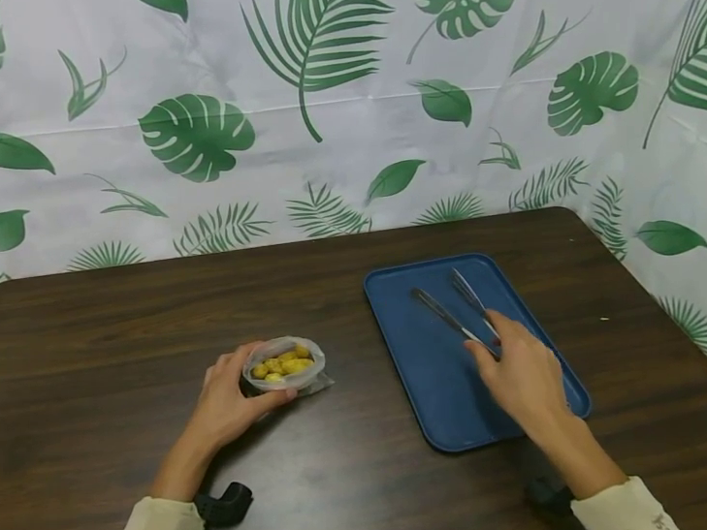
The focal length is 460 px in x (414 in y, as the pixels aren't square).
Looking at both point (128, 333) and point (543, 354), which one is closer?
point (543, 354)

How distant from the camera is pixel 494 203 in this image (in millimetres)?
856

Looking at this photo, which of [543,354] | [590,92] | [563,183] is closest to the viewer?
[543,354]

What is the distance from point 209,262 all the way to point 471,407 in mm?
470

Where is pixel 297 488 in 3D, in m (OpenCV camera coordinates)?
(-0.064, 0.278, 0.534)

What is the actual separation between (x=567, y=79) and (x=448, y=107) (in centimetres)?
19.3

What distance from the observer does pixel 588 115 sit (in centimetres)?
76.3

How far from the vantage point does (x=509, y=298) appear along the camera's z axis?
2.315 ft

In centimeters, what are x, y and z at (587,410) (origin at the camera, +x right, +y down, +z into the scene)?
(29.0, 19.9, 59.9)

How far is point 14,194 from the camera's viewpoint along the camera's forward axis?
616 mm

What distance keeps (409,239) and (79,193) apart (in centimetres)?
53.1

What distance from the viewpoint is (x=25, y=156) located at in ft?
1.888

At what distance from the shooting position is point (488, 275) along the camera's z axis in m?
0.737

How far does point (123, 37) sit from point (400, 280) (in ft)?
1.655

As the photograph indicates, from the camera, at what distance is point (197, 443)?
49.4 centimetres

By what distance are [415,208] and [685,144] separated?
38.9 centimetres

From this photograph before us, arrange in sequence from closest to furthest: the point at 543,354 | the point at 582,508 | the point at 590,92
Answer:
the point at 582,508, the point at 543,354, the point at 590,92

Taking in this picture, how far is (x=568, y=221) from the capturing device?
880 millimetres

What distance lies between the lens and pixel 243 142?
63.4 cm

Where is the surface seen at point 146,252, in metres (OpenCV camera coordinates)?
(-0.340, -0.023, 0.746)

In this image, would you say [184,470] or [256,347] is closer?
[184,470]

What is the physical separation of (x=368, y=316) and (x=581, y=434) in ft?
1.026
